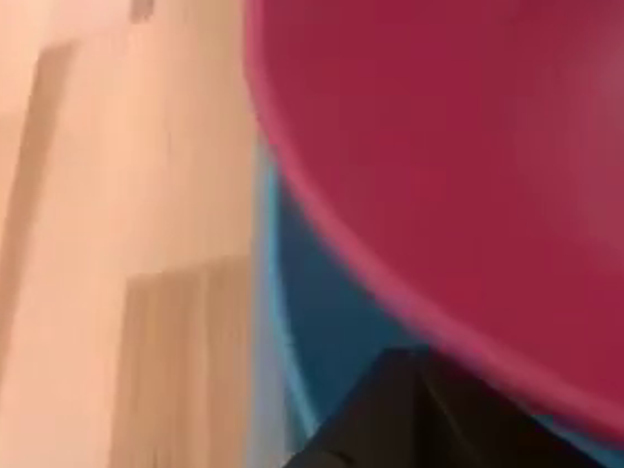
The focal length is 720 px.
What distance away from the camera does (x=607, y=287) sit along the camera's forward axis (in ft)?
0.414

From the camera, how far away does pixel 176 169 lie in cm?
20.7

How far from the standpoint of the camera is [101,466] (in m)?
0.168

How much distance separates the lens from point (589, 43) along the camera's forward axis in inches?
5.95

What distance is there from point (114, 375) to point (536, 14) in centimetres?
12.9

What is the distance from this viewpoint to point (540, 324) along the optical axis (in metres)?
0.112

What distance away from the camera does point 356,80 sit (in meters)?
0.126

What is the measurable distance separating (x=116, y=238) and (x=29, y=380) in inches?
1.71

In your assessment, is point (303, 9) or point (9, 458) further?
point (9, 458)

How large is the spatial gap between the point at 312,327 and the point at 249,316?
0.051m

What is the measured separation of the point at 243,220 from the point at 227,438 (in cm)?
5.7

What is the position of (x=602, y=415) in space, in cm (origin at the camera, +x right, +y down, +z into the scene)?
(2.8, 1.8, 6.8)

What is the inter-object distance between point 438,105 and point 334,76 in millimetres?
25

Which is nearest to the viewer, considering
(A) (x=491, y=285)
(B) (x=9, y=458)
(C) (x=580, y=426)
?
(C) (x=580, y=426)

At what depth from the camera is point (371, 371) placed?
0.095 m

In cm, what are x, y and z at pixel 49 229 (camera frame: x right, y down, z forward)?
(-7.5, -0.1, 21.1)

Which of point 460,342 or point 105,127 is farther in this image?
point 105,127

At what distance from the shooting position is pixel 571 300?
0.394 ft

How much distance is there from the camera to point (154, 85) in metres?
0.227

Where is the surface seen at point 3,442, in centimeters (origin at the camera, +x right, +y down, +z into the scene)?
(-7.7, 5.2, 18.1)

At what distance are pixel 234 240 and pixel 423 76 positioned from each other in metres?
0.073

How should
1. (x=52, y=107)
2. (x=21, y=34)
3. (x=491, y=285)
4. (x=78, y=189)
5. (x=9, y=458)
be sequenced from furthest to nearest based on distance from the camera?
(x=21, y=34), (x=52, y=107), (x=78, y=189), (x=9, y=458), (x=491, y=285)

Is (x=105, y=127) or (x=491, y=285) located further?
(x=105, y=127)
